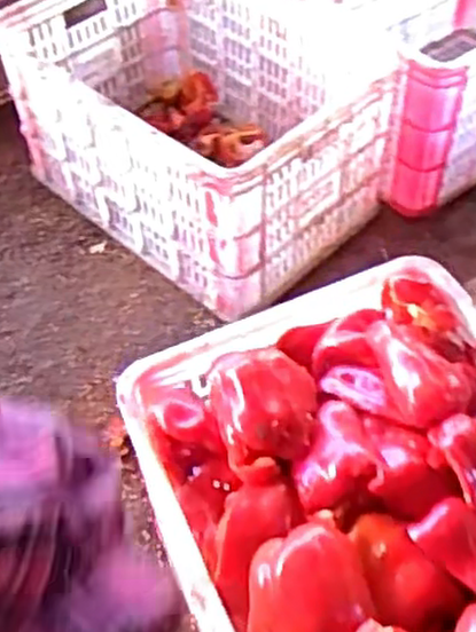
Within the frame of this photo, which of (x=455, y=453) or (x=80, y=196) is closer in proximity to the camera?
(x=455, y=453)

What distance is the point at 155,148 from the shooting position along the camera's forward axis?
39.85 inches

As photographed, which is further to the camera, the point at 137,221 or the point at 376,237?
the point at 376,237

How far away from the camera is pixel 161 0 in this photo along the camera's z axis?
134.2 centimetres

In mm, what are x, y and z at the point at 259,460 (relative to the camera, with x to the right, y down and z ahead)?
(19, 119, 681)

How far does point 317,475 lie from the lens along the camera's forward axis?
675mm

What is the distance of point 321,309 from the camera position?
0.82m

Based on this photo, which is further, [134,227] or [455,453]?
[134,227]

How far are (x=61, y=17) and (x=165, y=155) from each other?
1.364 feet

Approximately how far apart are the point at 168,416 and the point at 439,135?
2.161 feet

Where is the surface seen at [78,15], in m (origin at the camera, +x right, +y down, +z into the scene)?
(-0.261, -0.494, 1.292)

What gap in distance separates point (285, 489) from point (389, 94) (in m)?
0.62

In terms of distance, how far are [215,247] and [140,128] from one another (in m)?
0.18

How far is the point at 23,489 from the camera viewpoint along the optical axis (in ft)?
1.05

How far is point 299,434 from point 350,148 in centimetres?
52.1

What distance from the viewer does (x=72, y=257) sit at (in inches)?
49.54

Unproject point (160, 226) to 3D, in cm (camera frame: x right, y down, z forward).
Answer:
(-11.0, -12.9, 113.6)

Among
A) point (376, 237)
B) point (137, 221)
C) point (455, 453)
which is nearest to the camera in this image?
point (455, 453)

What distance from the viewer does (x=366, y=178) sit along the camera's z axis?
3.843 ft

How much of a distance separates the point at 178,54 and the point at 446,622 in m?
1.09

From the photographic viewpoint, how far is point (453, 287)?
2.664 ft

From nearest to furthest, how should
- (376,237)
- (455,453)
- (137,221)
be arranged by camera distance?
(455,453) < (137,221) < (376,237)

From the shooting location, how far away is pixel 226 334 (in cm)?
78.7
